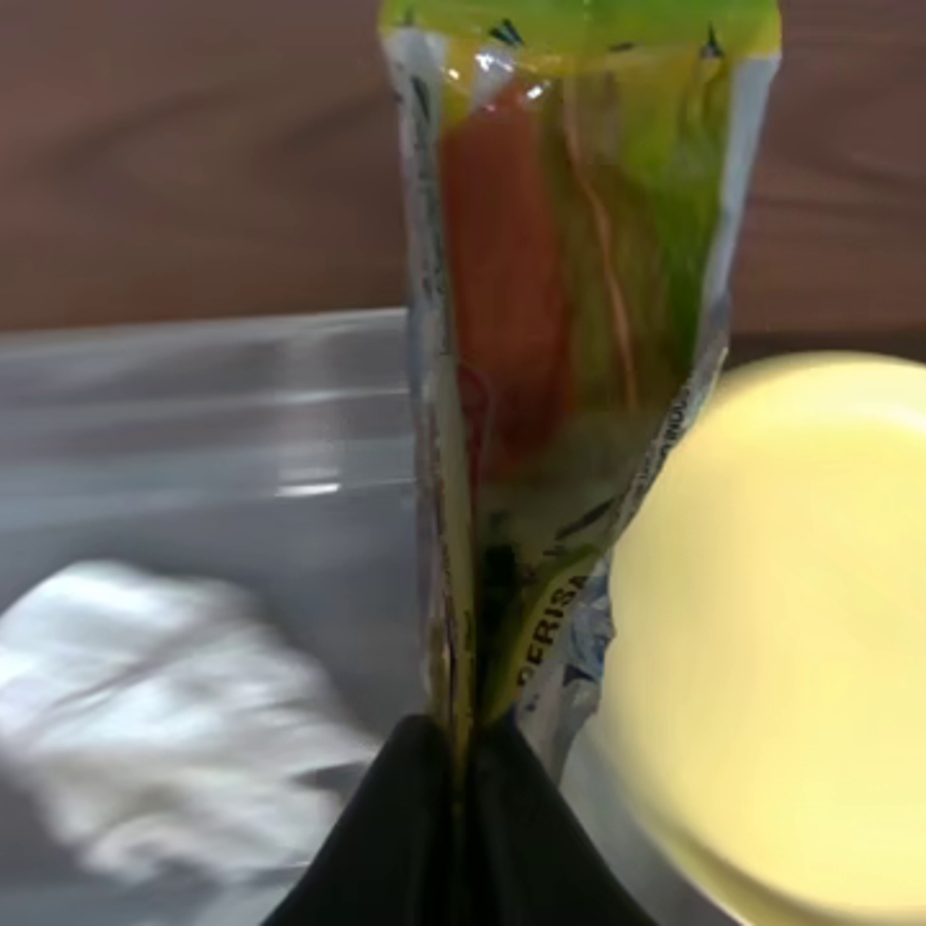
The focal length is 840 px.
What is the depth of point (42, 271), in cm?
30.0
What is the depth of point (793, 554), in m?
0.269
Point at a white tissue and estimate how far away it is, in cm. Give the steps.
Location: (145, 708)
Endpoints: (55, 834), (266, 630)
Apparent span = √((266 − 55)² + (834 − 630)²) = 293 px
Real span ≈ 8.1 cm
Depth = focal length × real span / apparent span = 840 × 8.1 / 293 = 23.2 cm
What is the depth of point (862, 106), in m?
0.334
